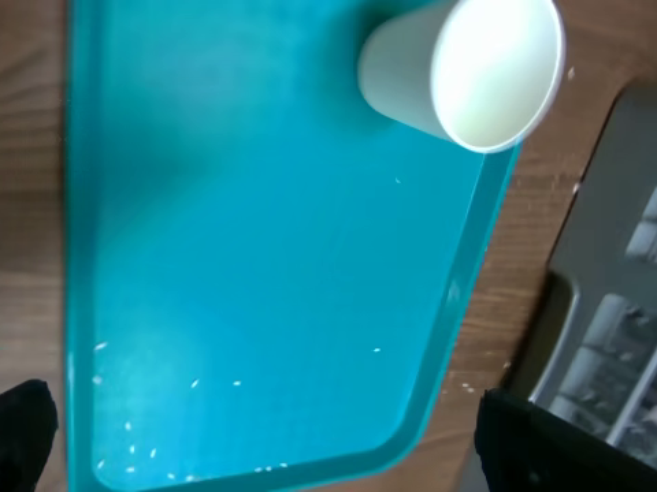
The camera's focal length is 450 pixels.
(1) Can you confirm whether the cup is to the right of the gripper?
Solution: Yes
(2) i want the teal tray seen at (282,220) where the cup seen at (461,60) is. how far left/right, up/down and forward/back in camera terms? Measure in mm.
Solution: Right: 81 millimetres, up: 70 millimetres, back: 87 millimetres
